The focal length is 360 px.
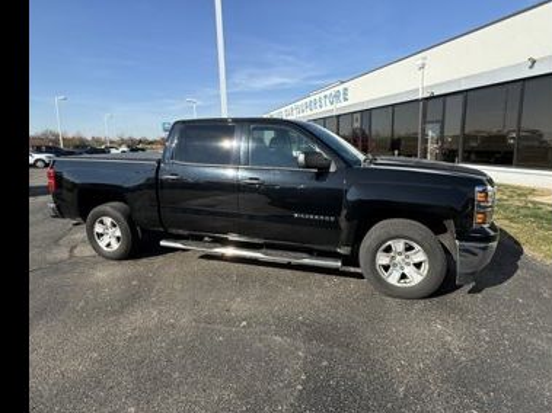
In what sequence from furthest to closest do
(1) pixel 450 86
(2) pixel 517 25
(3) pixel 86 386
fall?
(1) pixel 450 86 → (2) pixel 517 25 → (3) pixel 86 386

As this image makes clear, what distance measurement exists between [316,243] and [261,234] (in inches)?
26.9

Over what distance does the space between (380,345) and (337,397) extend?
729mm

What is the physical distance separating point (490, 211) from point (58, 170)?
5.61 m

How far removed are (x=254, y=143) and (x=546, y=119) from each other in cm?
1064

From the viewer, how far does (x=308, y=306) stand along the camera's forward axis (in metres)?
3.65

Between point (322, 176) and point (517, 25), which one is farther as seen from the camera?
point (517, 25)

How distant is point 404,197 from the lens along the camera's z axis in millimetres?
3741

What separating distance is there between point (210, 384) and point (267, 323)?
0.87 m

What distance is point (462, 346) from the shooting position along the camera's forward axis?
296cm

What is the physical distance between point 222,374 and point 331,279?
1.90 metres

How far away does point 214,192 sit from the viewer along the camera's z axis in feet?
14.7

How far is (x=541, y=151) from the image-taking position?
1081 cm

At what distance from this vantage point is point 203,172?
457cm

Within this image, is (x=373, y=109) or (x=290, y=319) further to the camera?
(x=373, y=109)

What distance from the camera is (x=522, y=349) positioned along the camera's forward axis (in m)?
2.89

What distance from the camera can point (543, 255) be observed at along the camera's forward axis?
4829mm

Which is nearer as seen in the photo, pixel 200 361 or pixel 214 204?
pixel 200 361

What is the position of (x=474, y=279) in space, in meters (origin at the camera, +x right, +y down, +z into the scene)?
(2.13, 0.78, 3.87)

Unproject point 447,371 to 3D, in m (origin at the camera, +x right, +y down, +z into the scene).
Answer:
(1.25, 1.20, 2.68)

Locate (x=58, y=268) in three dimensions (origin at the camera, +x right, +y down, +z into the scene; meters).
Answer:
(-2.88, 0.81, 5.02)

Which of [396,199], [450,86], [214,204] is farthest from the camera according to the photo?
[450,86]

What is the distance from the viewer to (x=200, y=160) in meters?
4.65
